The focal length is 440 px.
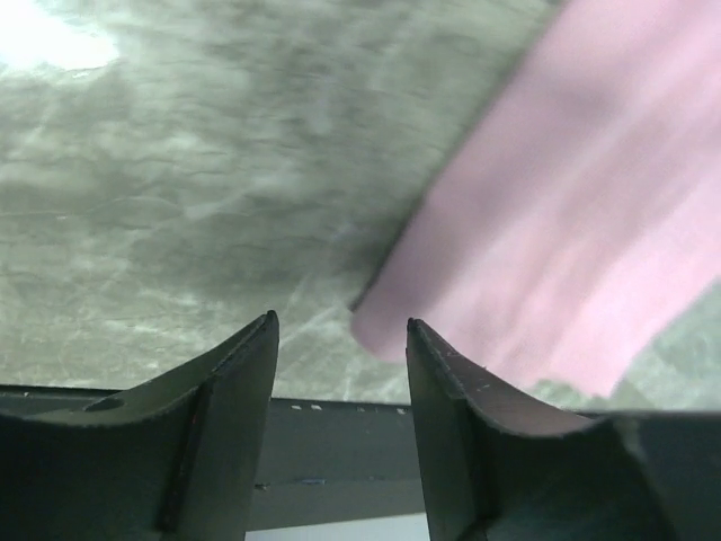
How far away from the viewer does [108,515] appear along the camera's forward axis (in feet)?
0.188

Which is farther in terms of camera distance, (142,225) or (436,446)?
(142,225)

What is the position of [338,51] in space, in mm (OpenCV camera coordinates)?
(-6, -68, 134)

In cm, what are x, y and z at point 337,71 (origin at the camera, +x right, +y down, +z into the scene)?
(-0.7, -6.3, 13.7)

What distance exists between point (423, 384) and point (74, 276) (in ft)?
0.411

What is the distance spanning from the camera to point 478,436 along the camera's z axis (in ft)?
0.210

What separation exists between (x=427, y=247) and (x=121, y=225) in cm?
11.7

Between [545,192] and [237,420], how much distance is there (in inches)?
6.12

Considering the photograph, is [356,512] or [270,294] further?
[356,512]

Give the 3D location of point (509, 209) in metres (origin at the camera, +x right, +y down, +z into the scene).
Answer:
(0.065, -0.028, 0.189)

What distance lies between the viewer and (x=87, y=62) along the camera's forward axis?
4.63 inches

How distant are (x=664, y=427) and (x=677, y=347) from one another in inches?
13.47

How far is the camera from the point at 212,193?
0.149 m

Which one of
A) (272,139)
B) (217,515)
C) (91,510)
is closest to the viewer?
(91,510)

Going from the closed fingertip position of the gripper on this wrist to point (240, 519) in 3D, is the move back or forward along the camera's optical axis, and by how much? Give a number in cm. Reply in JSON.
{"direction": "back", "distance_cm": 4.1}

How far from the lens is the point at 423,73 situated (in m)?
0.145

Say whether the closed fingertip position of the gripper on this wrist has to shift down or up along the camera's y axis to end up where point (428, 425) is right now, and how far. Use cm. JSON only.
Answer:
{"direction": "down", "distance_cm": 2.0}

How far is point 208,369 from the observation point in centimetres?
9.5

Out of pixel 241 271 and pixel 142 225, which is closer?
pixel 142 225

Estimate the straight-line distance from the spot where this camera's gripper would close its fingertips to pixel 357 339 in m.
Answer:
0.064

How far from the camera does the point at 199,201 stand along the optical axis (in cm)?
14.9

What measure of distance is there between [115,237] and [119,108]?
0.044 metres

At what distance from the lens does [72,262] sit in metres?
0.150

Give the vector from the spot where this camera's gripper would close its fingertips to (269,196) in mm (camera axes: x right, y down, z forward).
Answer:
(-26, -45, 6)

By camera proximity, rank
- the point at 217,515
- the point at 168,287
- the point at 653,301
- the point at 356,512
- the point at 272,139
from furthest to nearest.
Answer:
the point at 356,512 > the point at 653,301 > the point at 168,287 > the point at 272,139 > the point at 217,515

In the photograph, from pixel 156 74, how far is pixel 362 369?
15.8 centimetres

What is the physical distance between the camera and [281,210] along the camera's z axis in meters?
0.160
